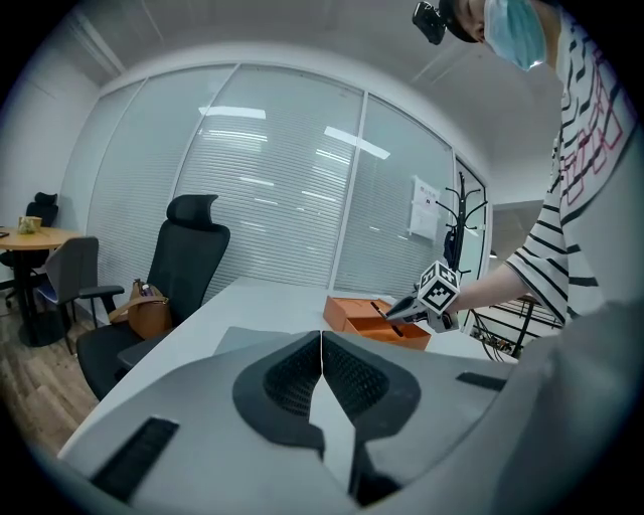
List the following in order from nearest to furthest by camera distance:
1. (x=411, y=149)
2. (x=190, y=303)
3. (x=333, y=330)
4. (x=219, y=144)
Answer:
(x=333, y=330) → (x=190, y=303) → (x=219, y=144) → (x=411, y=149)

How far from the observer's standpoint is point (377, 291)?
1.065 metres

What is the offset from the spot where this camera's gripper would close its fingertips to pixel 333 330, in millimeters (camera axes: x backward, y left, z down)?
(-339, -30, 175)

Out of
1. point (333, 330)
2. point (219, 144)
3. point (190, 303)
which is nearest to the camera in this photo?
point (333, 330)

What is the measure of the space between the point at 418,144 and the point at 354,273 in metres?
1.323

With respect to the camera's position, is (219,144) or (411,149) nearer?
(219,144)

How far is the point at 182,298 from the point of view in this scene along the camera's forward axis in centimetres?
52.4

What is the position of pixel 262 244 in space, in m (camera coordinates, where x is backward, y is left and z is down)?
(-0.852, 0.346, -0.075)

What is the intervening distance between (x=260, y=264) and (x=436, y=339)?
0.928m

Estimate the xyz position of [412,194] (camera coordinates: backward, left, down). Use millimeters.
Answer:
(-1071, -731, -511)

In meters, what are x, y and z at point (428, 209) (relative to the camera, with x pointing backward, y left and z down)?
(-1.117, -0.915, -0.413)

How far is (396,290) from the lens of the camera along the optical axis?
3.632 feet

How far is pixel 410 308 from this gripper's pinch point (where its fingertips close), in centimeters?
31.2

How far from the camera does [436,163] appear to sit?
1.125m

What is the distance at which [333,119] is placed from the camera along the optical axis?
34.27 inches

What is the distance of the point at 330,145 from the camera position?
2.904ft

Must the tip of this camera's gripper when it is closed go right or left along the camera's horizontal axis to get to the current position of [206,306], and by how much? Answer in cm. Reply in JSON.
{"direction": "left", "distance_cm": 36.3}

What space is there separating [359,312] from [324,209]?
2.185 ft

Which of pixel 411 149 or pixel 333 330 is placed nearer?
pixel 333 330

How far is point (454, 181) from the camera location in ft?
3.897

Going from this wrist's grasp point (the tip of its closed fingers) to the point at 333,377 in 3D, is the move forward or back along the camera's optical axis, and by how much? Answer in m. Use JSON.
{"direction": "back", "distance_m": 0.022}

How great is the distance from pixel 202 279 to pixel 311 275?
0.588 m

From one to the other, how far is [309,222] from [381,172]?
673 millimetres

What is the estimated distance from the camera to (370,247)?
3.347 feet

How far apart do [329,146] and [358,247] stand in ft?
2.357

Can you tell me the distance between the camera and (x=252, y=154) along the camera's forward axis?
0.781 m

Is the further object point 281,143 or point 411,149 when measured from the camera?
point 411,149
